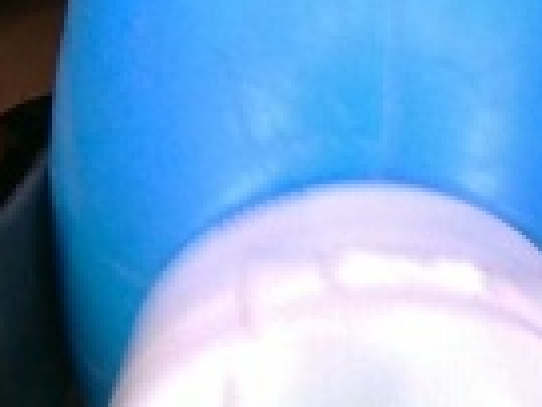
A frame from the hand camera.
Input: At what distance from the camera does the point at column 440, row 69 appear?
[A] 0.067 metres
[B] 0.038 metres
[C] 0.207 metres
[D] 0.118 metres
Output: A
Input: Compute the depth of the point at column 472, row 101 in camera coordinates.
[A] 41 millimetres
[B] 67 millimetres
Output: B
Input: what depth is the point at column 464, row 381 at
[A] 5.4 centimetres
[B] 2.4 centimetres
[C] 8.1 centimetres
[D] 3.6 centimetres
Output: A
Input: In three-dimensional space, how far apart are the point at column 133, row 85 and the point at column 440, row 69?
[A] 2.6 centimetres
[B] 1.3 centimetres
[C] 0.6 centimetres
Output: A
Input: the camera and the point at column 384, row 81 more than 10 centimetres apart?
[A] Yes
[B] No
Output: B
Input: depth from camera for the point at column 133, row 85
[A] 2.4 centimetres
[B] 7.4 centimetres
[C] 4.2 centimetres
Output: B
